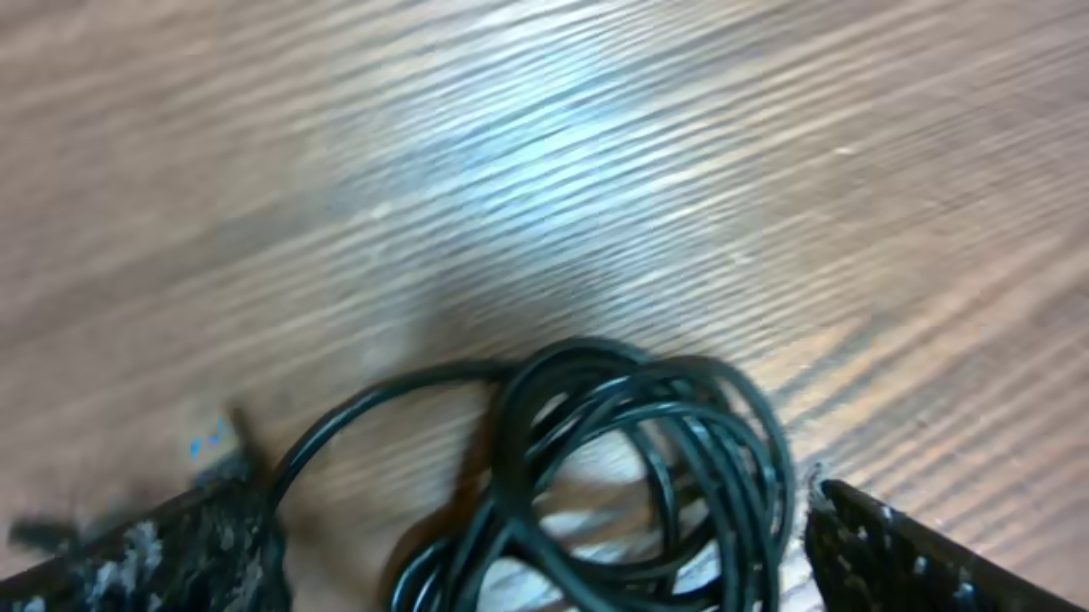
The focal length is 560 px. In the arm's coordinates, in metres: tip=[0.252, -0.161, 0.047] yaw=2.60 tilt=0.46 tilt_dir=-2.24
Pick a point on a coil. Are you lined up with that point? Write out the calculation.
Coil: at (630, 468)
Going straight down, the gripper lands at: (530, 437)
Offset right in the picture ≈ 0.028 m
Offset up in the picture ≈ -0.010 m
Picture right, in the arm's axes = (cos(yaw), sin(yaw)) = (cos(2.60), sin(2.60)) = (-0.857, 0.516)
Picture up, in the arm's axes = (-sin(yaw), cos(yaw)) = (-0.516, -0.857)
Move = offset right × picture right + offset up × picture up = 0.028 × (-0.857, 0.516) + (-0.010) × (-0.516, -0.857) = (-0.019, 0.023) m
Target = tip + move = (0.252, -0.161) + (-0.019, 0.023) = (0.233, -0.138) m
Distance to move = √((-0.019)² + 0.023²) = 0.030 m
Lined up (within 0.02 m)? 0.030 ≥ 0.02, so no
